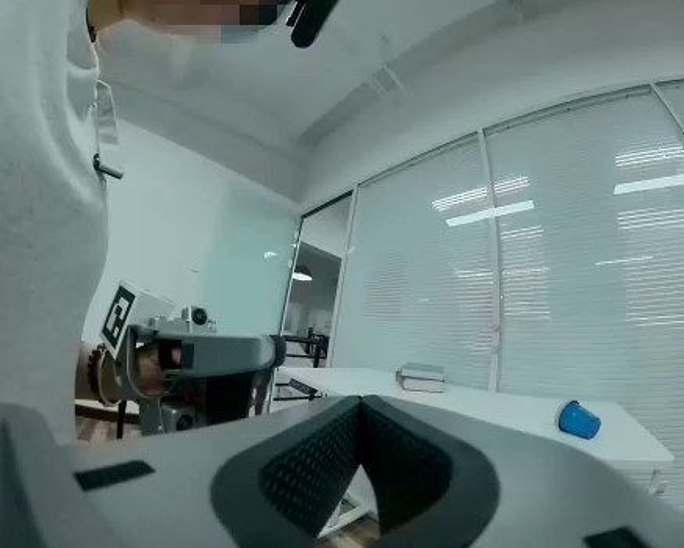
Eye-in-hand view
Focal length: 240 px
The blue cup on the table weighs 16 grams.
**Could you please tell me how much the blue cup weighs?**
The blue cup weighs 16 grams.

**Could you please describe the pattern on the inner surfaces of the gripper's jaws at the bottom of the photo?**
The inner surfaces of the jaws have a dark, textured grid of small repeating shapes.

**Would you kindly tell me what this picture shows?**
The picture shows a wide-angle view over a gripper's jaws in a bright office room, with a person in a light top holding another gripper-like device on the left and a white table with a few items beside a glass partition.

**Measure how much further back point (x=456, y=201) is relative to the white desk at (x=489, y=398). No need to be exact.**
0.5 meters

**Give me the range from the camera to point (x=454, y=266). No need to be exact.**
1.2 meters

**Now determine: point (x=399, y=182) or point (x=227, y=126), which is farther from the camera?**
point (x=227, y=126)

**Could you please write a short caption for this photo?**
A gripper's-eye view of a white table in a bright, glass-walled office.

